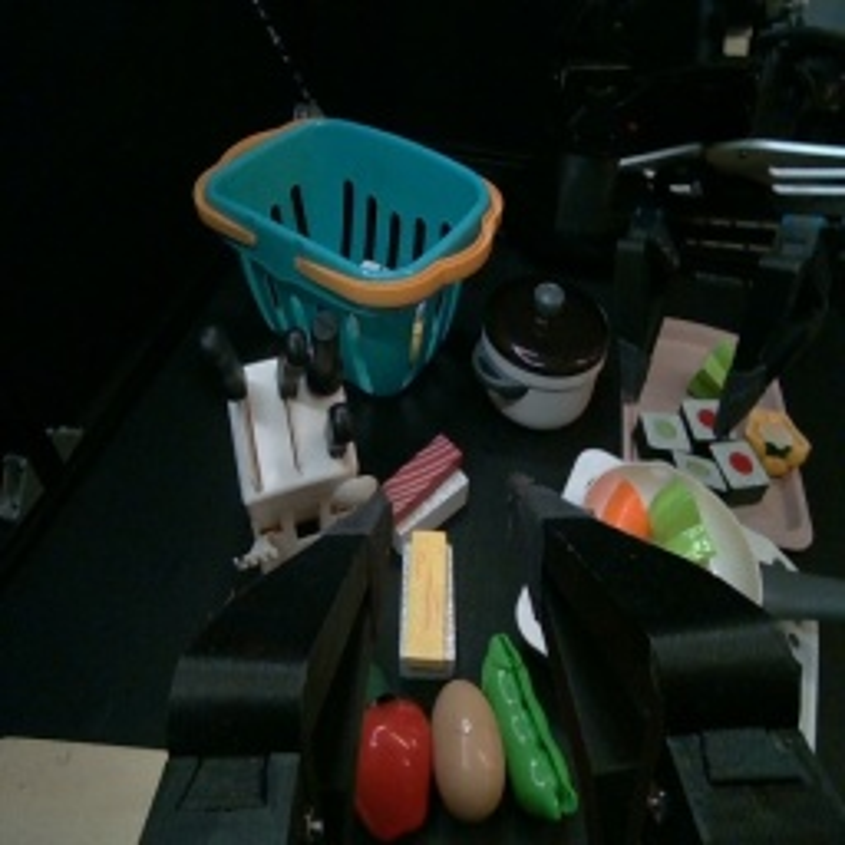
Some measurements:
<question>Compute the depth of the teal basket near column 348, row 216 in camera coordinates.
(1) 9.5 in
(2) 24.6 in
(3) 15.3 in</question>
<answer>(2)</answer>
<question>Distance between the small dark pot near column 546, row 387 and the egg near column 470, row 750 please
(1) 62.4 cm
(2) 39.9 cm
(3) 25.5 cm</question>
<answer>(3)</answer>
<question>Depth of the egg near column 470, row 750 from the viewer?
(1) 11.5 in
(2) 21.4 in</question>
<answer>(1)</answer>
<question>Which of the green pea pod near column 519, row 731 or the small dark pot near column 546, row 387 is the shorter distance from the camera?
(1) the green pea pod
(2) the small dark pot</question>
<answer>(1)</answer>
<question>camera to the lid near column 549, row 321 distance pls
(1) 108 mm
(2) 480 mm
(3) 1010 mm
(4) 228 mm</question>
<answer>(2)</answer>
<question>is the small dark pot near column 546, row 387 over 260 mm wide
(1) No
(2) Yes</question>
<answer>(1)</answer>
